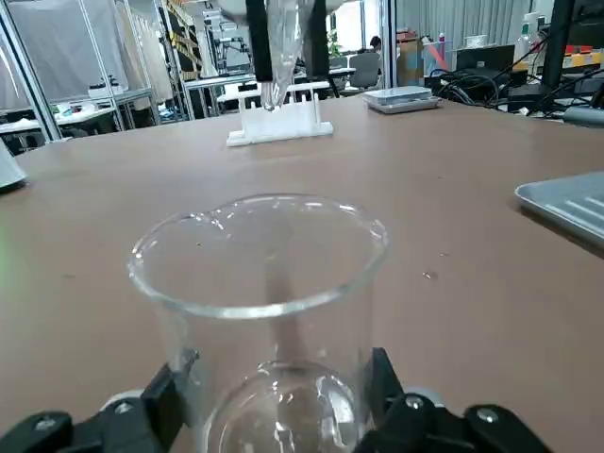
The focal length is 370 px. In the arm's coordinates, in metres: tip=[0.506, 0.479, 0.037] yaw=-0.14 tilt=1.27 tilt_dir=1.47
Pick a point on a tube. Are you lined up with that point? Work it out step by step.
Tube: pixel (281, 39)
Spot straight below the gripper: (293, 412)
Gap right in the picture ≈ 0.010 m, after correcting for the viewing angle (in raw pixels, the point is left of the landing spot)
Gap up in the picture ≈ 0.106 m
Picture right, in the arm's axes = (cos(yaw), sin(yaw)) = (cos(-0.14), sin(-0.14)) = (0.990, -0.140)
Picture up, in the arm's axes = (-sin(yaw), cos(yaw)) = (0.140, 0.990)
Move = gap right × picture right + gap up × picture up = 0.010 × (0.990, -0.140) + 0.106 × (0.140, 0.990) = (0.025, 0.104) m
Target = tip + move = (0.506, 0.479) + (0.025, 0.104) = (0.531, 0.583) m
Length of the move = √(0.025² + 0.104²) = 0.107 m
Lined up (within 0.02 m)? 0.107 ≥ 0.02, so no
